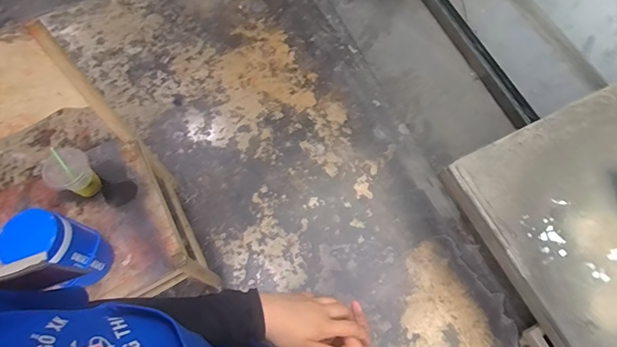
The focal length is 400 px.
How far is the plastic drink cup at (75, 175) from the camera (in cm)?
110.2
